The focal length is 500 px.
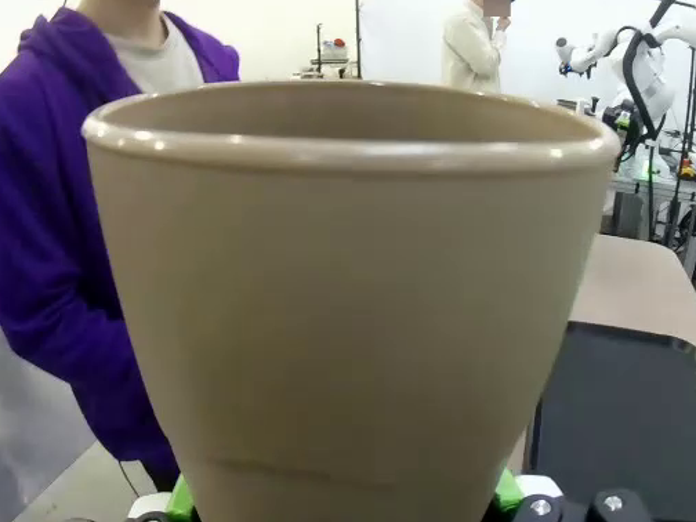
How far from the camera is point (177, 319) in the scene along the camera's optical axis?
0.215 feet

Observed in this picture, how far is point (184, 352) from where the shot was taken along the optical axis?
68 millimetres

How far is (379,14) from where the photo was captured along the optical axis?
11.454 ft

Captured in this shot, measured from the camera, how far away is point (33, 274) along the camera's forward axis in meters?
0.488

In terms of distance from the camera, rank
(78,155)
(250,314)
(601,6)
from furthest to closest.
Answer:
1. (601,6)
2. (78,155)
3. (250,314)

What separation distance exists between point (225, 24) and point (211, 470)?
216.23 inches

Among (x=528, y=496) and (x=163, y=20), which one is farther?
(x=163, y=20)

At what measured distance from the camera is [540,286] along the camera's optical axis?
0.216 ft

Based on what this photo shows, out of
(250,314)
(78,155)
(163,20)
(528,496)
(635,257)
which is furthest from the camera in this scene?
(635,257)

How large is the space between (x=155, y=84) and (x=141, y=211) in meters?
0.621

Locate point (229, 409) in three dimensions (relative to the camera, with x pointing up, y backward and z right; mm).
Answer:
(-22, -70, -17)

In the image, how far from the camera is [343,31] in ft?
14.946

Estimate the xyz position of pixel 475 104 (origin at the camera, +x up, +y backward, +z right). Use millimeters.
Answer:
(37, -110, 30)

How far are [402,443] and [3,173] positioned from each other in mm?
568

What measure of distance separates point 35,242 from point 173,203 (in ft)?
1.792

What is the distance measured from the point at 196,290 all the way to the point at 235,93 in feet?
0.213

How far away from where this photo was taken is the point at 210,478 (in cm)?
8.2

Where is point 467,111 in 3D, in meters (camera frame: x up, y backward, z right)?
(0.035, -0.112, 0.028)

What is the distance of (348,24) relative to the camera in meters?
4.514

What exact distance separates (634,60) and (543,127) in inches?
40.47

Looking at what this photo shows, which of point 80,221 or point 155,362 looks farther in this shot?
point 80,221

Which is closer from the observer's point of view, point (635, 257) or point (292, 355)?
point (292, 355)

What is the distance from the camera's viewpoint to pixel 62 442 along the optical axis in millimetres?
1722
